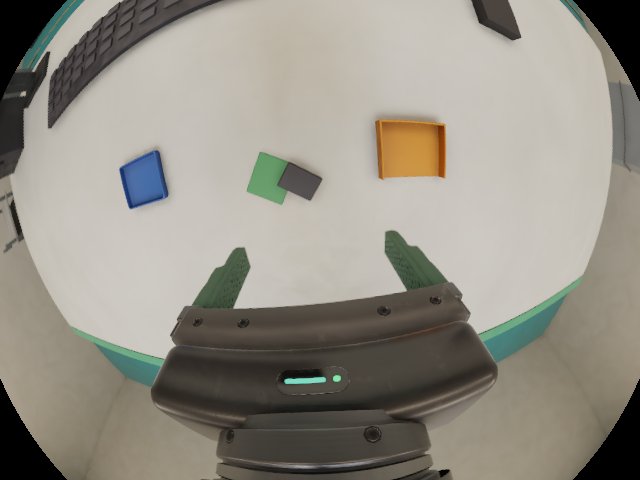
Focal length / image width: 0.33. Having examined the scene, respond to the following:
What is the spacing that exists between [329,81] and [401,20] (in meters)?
0.163

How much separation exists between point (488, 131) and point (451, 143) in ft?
0.298

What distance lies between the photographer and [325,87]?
0.220 m

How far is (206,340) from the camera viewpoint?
0.061 meters

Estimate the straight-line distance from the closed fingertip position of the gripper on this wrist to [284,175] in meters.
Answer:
0.135

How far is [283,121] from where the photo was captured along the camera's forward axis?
0.784ft

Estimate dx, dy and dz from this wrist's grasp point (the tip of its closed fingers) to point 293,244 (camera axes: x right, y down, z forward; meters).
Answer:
(-0.037, -0.001, 0.152)

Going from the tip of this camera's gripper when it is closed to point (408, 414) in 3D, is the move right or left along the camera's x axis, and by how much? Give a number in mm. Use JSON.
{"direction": "right", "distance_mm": 25}

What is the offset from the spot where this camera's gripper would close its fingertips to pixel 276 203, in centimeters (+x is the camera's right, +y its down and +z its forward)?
(-5.7, -5.9, 12.4)

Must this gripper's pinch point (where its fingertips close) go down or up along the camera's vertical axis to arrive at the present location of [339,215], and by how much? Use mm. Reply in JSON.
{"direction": "up", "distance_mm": 43}

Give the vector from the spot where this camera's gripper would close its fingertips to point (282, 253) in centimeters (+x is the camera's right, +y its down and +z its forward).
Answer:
(-5.5, 1.3, 15.8)

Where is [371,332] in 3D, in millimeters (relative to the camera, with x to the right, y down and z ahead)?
(16, 29, 60)

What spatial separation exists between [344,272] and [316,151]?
19.4 centimetres

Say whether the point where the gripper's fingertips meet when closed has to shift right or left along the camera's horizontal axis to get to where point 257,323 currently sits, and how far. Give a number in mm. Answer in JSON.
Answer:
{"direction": "left", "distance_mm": 19}

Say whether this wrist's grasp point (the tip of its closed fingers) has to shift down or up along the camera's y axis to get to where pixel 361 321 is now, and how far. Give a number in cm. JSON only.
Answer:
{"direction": "down", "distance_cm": 1.9}

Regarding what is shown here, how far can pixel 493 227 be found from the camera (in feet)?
1.033

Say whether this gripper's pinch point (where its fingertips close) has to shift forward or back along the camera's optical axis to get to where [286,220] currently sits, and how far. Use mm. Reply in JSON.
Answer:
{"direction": "forward", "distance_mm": 135}

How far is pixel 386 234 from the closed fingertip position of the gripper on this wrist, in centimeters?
5.6

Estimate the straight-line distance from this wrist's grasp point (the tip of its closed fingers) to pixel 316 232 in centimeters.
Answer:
14.6

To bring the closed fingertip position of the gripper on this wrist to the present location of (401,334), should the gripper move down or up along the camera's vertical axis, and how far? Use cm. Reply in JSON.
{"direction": "down", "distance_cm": 2.3}
